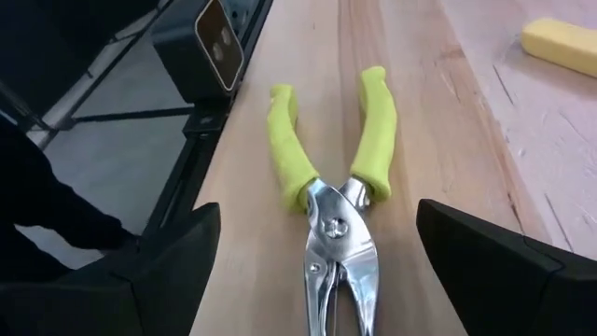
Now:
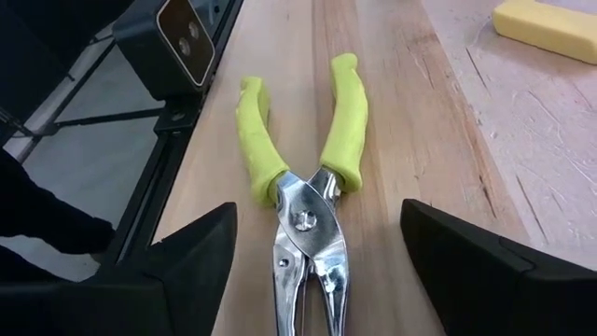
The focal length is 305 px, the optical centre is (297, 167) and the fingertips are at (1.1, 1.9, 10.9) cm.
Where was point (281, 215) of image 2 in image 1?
[311, 221]
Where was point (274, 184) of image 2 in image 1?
[305, 191]
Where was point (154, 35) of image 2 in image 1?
[192, 40]
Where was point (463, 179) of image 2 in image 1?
[490, 196]
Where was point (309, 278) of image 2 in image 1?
[340, 284]
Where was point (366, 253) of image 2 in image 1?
[396, 261]
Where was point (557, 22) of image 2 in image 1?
[588, 45]
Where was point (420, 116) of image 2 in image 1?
[447, 130]
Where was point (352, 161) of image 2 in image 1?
[381, 171]
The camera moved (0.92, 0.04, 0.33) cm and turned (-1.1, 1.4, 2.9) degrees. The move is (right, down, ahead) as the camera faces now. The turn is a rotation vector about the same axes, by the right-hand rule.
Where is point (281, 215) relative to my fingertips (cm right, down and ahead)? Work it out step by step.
Match in image 1: (311, 221)
Lens distortion: small
Without the rotation = (311, 221) rotated by (1.1, -1.4, -2.9) degrees = (306, 214)
Shift in x = 306 - 281 = 25 px
Pixels from centre = 306 - 297 = 9 px
Depth = (focal length × move right - pixels from centre × move ahead) / shift = (305 × 0.92 - 9 × 0.33) / 25 = (280.6 - 2.97) / 25 = 277.63 / 25 = 11.1 cm
Right of the camera = (x - centre x) × depth / focal length = (281 - 297) × 11.1 / 305 = -0.6 cm
Down from the camera = (y - centre y) × depth / focal length = (215 - 167) × 11.1 / 305 = 1.7 cm
Offset = (right, down, depth) - fingertips = (-0.6, 1.7, 11.1) - (1.1, 1.9, 10.9) = (-1.7, -0.2, 0.2) cm
If I closed now, would that point be between the fingertips? yes
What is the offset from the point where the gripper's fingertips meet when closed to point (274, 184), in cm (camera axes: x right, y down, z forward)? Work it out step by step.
Match in image 1: (305, 191)
Lens distortion: small
Without the rotation = (305, 191) rotated by (1.1, -1.4, -2.9) degrees = (299, 185)
Shift in x = 299 - 274 = 25 px
Pixels from centre = 299 - 297 = 2 px
Depth = (focal length × move right - pixels from centre × move ahead) / shift = (305 × 0.92 - 2 × 0.33) / 25 = (280.6 - 0.66) / 25 = 279.94 / 25 = 11.2 cm
Right of the camera = (x - centre x) × depth / focal length = (274 - 297) × 11.2 / 305 = -0.8 cm
Down from the camera = (y - centre y) × depth / focal length = (184 - 167) × 11.2 / 305 = 0.6 cm
Offset = (right, down, depth) - fingertips = (-0.8, 0.6, 11.2) - (1.1, 1.9, 10.9) = (-1.9, -1.3, 0.3) cm
If I closed now, would that point be between the fingertips? maybe
